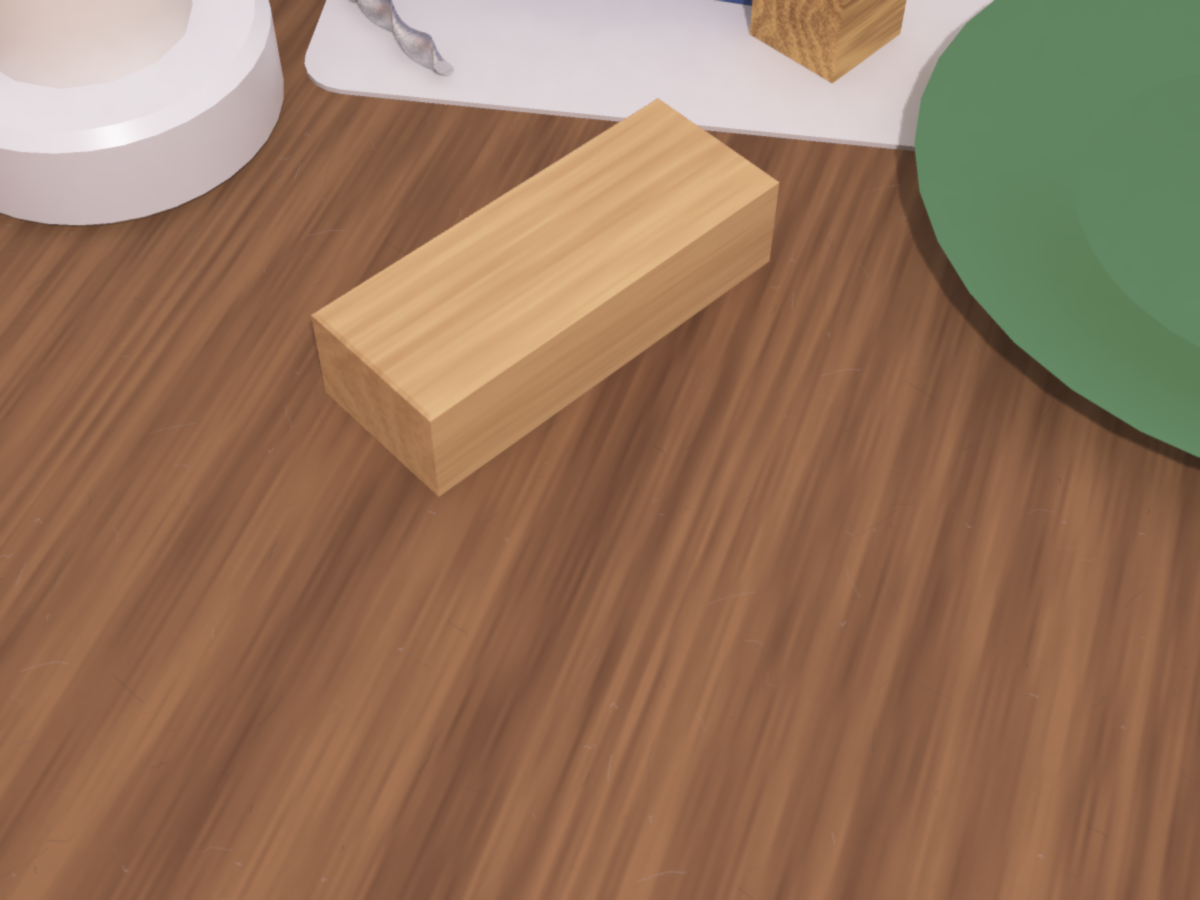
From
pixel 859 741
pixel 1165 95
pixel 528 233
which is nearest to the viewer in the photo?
pixel 859 741

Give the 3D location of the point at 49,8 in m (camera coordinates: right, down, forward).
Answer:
(-0.146, -0.117, 0.441)

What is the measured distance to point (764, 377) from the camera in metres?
0.445

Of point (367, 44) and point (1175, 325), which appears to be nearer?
point (1175, 325)

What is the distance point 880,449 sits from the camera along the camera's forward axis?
431 mm

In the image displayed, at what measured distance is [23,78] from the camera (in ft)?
1.515

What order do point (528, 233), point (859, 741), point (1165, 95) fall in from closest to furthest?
point (859, 741) → point (528, 233) → point (1165, 95)

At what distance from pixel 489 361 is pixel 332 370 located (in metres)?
0.046

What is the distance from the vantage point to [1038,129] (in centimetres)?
49.1

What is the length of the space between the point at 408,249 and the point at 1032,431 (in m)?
0.179

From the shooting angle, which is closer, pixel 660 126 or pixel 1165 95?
pixel 660 126

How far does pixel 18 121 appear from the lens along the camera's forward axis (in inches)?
17.84

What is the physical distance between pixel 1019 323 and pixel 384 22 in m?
0.225

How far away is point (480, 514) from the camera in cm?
41.7

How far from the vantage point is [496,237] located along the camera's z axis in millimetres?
432

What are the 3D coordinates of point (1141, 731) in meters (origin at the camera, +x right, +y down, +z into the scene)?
(0.124, 0.064, 0.381)

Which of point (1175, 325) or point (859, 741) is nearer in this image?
point (859, 741)

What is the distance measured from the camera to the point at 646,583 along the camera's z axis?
405mm

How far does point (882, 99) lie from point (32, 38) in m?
0.248

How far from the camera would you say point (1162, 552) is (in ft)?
1.351

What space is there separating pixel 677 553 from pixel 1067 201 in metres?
0.165

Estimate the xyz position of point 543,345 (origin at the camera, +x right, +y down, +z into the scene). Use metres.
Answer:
(-0.014, -0.026, 0.411)

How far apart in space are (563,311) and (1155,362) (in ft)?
0.509
